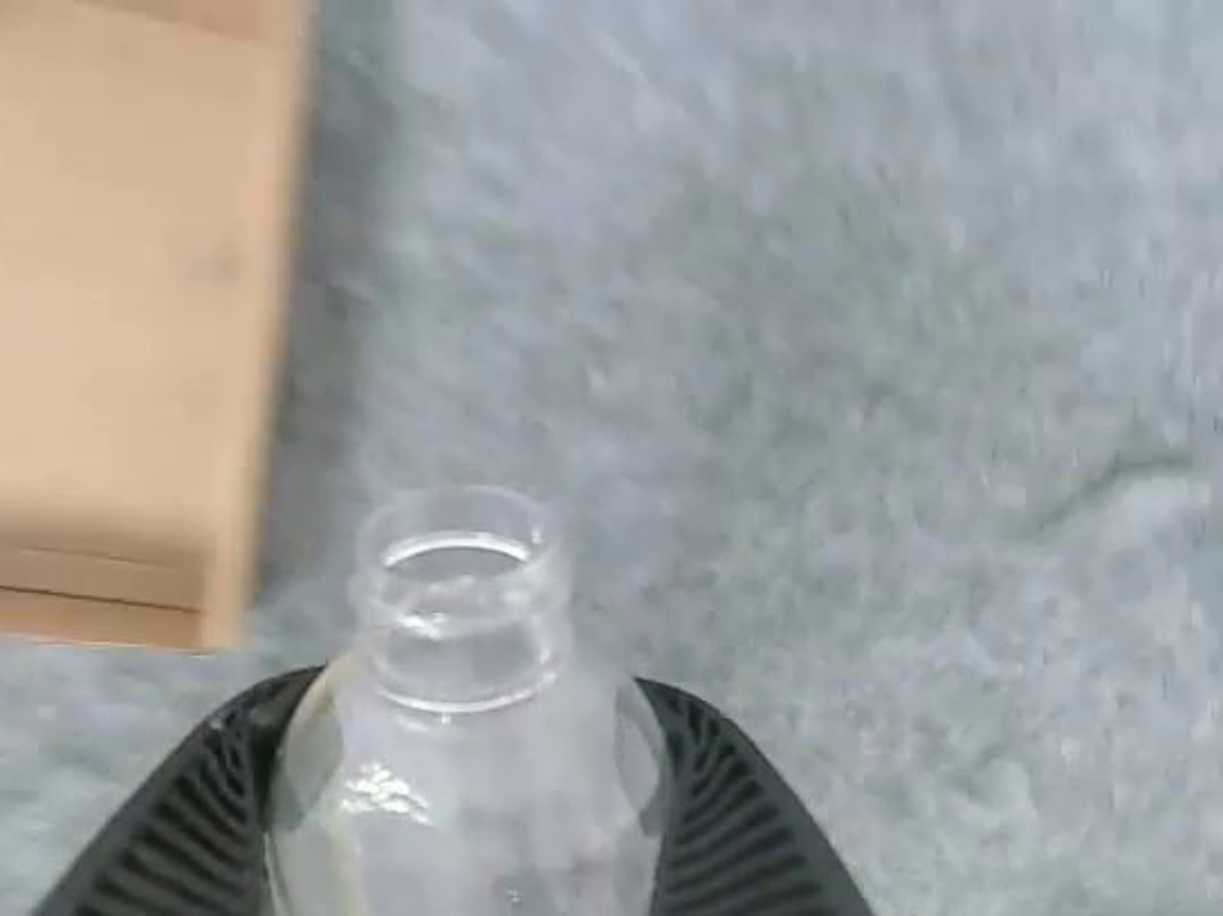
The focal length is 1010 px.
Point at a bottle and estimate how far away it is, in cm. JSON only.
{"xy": [467, 786], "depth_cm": 11.1}
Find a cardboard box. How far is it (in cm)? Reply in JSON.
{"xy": [39, 268], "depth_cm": 26.5}
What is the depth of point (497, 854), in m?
0.11
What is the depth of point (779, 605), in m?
0.30
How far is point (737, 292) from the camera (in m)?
0.29
